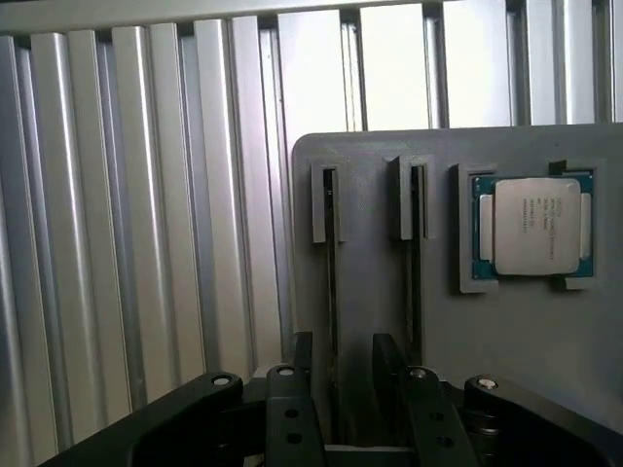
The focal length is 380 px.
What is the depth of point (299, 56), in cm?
18.6
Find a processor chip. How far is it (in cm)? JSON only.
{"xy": [537, 231], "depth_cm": 16.5}
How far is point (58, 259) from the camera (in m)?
0.194
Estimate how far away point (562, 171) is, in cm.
16.9
